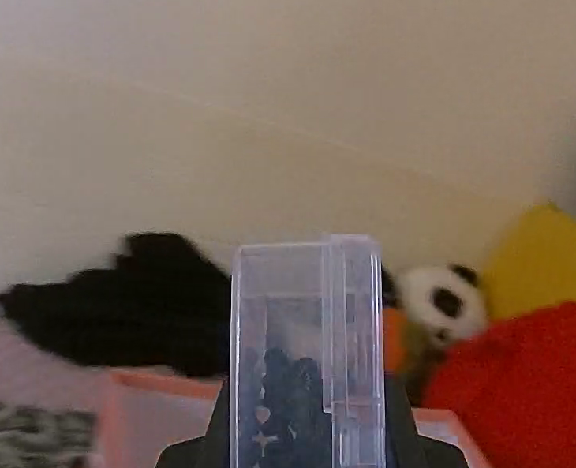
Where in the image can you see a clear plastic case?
(308,438)

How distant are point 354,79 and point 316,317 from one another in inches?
21.97

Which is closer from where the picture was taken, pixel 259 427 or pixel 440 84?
pixel 259 427

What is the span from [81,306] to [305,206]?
1.006 feet

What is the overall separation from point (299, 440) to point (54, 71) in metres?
0.533

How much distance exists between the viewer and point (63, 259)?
2.025ft

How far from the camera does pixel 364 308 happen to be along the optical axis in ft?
0.329

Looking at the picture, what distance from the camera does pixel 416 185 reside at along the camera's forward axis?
2.366 ft

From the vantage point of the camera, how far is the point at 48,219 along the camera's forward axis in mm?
587

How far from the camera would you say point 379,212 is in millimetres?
725

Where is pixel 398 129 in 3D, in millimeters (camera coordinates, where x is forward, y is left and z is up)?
(667, -141, 134)

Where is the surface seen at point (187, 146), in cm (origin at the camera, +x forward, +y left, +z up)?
(59.9, 11.5, 10.0)

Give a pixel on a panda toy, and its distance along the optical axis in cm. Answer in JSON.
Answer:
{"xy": [442, 300], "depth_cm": 76.3}

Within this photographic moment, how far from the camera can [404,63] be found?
62.2 centimetres

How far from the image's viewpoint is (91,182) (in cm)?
58.3

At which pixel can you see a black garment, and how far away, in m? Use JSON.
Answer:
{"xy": [130, 304], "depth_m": 0.619}

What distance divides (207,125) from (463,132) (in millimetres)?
351

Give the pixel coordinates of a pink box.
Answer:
(130, 398)

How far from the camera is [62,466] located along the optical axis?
40.0 centimetres

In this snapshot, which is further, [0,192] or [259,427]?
[0,192]

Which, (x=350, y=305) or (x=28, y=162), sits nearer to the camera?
(x=350, y=305)
